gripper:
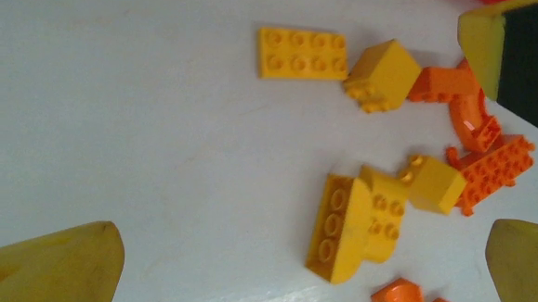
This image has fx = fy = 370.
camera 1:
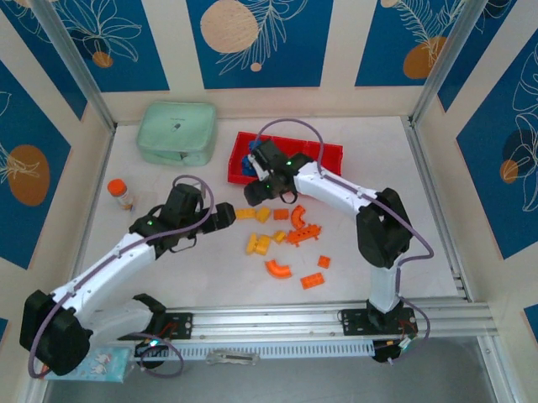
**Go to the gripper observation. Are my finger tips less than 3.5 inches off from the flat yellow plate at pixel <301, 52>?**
No

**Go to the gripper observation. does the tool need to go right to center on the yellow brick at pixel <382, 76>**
Yes

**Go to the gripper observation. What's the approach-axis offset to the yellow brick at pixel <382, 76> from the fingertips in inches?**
6.2

